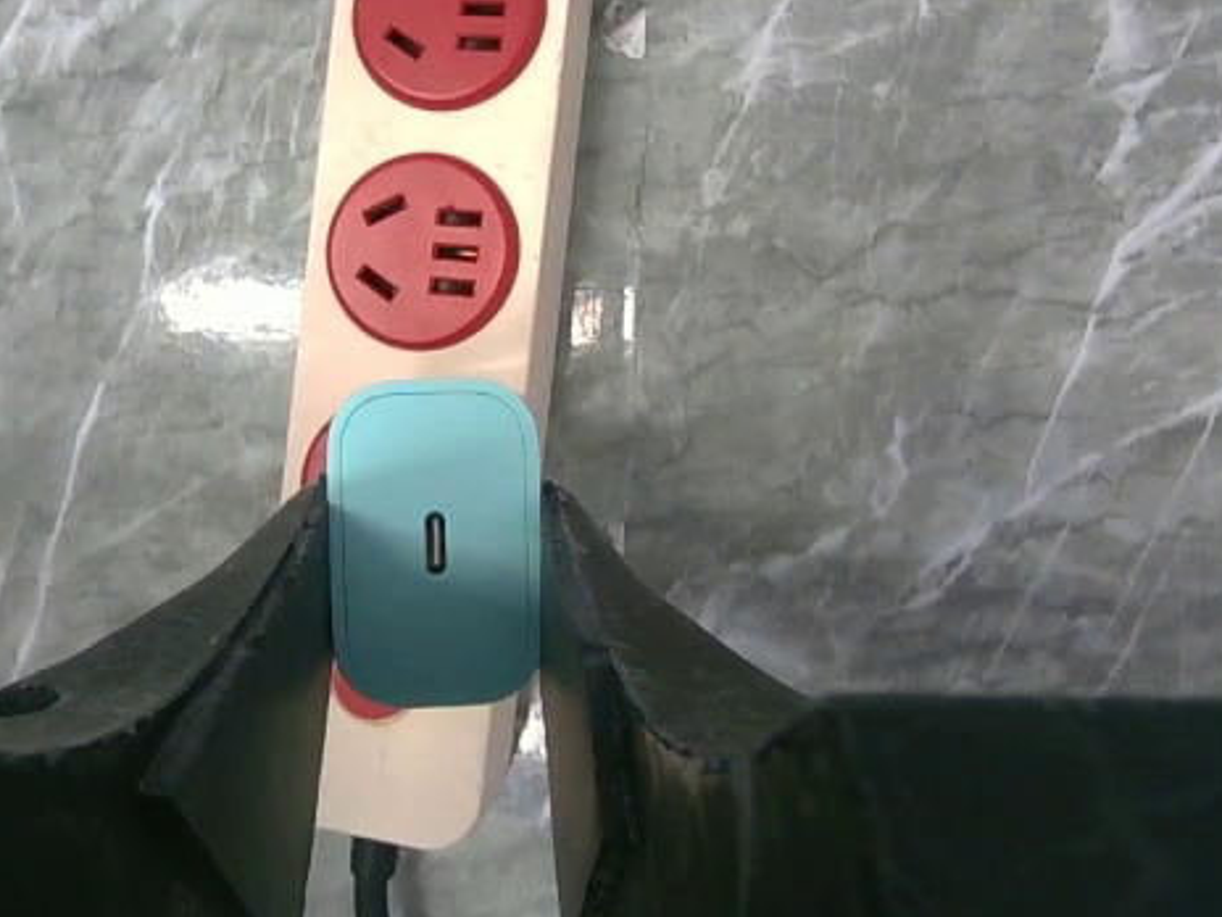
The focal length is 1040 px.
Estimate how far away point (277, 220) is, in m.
0.230
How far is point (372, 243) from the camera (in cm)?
19.3
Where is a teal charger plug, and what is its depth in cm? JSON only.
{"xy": [435, 462], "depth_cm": 13.3}
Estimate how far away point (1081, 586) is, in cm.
19.5
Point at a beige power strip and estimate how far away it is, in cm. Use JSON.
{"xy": [412, 778], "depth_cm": 19.2}
